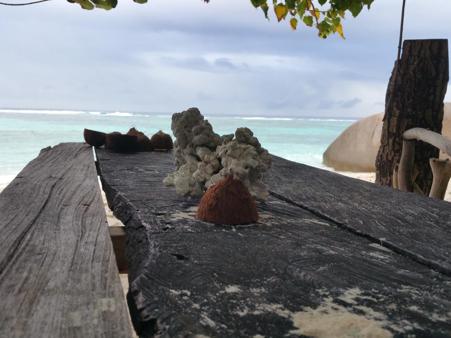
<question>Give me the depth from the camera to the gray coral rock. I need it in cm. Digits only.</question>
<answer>122.4</answer>
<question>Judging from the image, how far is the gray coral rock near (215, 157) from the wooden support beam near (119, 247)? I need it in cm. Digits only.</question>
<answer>25.6</answer>
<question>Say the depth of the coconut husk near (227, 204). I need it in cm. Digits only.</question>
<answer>110.1</answer>
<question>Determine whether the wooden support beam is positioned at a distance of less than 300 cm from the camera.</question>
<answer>yes</answer>
